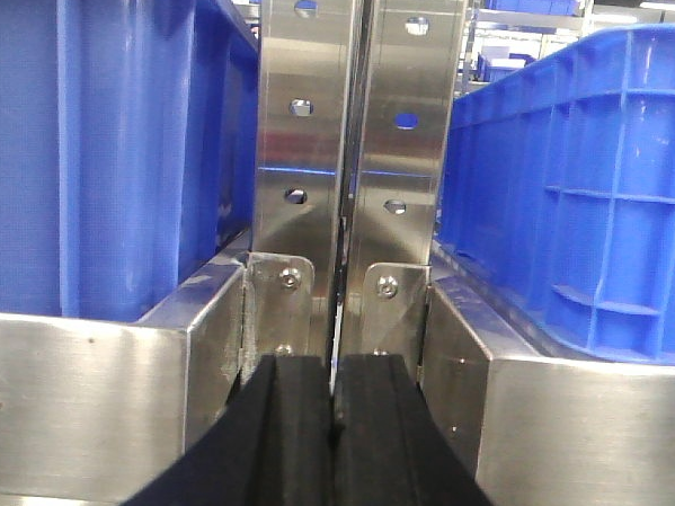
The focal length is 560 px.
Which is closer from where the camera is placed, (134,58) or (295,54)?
(134,58)

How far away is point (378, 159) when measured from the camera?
0.32 m

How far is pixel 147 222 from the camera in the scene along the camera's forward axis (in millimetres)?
265

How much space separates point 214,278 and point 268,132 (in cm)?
8.5

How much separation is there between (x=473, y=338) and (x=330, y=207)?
0.11 metres

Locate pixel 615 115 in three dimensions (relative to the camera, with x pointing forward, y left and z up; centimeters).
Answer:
(26.8, -13.2, 6.6)

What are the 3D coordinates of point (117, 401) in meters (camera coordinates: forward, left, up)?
(0.205, 0.081, -0.055)

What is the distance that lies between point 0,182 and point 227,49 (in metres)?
0.17

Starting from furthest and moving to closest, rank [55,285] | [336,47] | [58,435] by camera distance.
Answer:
[336,47]
[55,285]
[58,435]

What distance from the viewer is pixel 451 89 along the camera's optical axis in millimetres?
313

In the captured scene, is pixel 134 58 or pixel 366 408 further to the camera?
pixel 134 58

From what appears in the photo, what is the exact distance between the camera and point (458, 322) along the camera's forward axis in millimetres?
295

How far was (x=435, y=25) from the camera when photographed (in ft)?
0.96

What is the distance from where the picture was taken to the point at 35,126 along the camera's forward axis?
0.23 metres

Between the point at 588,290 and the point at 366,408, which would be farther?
the point at 588,290

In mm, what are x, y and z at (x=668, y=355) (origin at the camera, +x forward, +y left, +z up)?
(272, -157, -48)

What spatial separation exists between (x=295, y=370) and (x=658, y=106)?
0.24m

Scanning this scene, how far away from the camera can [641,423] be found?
0.773ft

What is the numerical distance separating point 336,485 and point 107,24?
0.656ft

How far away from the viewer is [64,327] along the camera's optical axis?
0.20 metres

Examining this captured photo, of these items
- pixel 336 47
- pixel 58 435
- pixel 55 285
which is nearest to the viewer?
pixel 58 435

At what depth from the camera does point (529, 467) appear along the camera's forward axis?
0.732ft

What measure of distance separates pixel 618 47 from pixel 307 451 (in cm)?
25.3
